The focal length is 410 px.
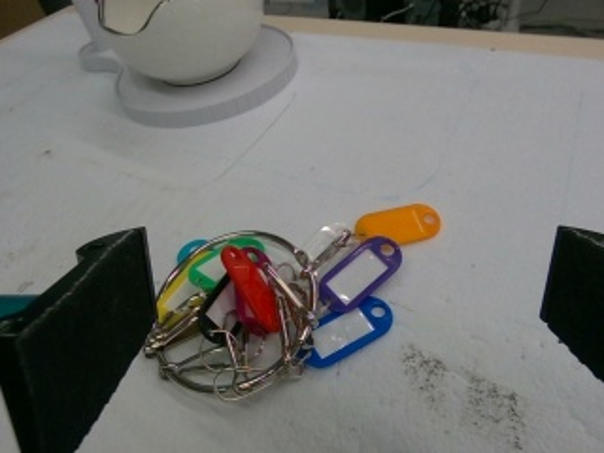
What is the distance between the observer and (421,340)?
0.18m

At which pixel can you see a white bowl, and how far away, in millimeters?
[176, 34], 291 millimeters

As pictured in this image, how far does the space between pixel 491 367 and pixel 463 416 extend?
0.98 inches

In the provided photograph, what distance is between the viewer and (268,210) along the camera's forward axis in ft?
0.82

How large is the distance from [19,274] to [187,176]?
11.7 cm

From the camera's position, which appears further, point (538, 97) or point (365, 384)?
point (538, 97)

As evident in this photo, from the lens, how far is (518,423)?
0.15 metres

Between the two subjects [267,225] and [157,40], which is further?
[157,40]

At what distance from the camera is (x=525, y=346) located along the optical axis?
17.3 centimetres

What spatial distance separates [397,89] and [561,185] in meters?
0.14

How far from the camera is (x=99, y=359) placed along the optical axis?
0.224 feet

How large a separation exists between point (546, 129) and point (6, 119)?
1.497ft

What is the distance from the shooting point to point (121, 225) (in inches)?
10.29

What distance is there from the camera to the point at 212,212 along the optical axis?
10.13 inches

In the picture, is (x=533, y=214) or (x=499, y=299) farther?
(x=533, y=214)

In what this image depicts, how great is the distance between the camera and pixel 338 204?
246mm

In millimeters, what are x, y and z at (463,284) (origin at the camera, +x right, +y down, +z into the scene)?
(78, 28, 198)

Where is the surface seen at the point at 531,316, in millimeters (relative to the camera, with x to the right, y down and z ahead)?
(102, 40, 182)
